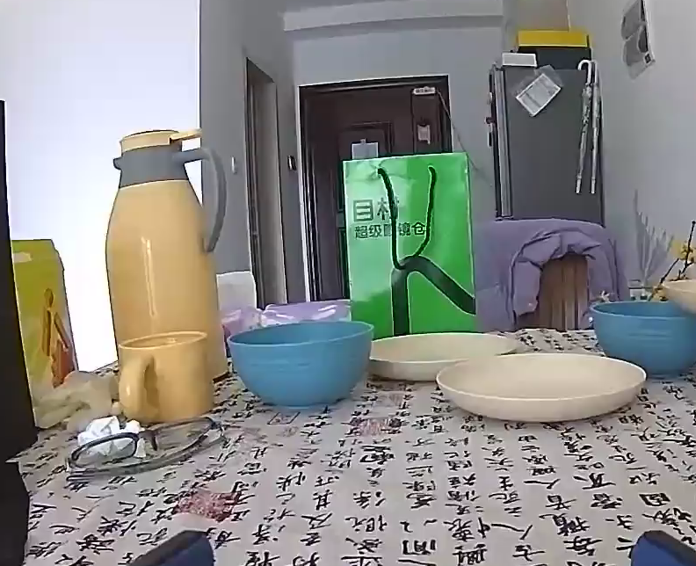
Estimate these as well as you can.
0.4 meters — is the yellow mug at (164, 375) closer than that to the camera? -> No.
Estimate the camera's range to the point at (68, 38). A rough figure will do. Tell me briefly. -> Estimated at 3.1 meters.
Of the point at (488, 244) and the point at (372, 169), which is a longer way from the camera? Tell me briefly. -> The point at (488, 244).
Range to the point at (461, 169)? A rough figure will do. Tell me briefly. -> Roughly 0.9 meters from the viewpoint.
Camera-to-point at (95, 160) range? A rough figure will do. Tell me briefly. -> That's 3.1 meters.
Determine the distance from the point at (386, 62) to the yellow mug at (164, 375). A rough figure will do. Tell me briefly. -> Close to 4.9 meters.
